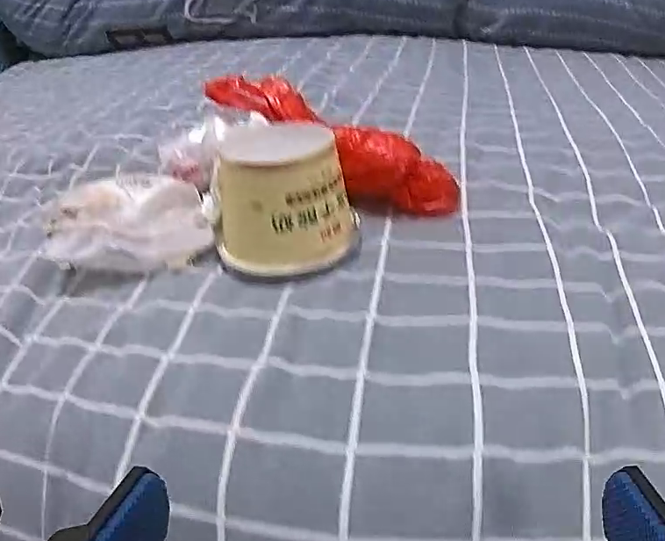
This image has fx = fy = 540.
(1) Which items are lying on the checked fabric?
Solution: A paper tub, a red bag and crumpled whitish wrappers
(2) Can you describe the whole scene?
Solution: A cream tub with printed writing stands upside down on a grey fabric surface with white grid lines. A crumpled red bag lies behind it, with whitish wrappers to the left. Two blue-and-black gripper tips show at the bottom corners, and darker bluish fabric runs along the top.
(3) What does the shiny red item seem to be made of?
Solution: It seems to be made of thin, crinkled plastic.
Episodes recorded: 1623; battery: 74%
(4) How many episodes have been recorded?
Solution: 1623 episodes
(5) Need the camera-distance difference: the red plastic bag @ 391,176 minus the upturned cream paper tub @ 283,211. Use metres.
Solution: 0.053 m
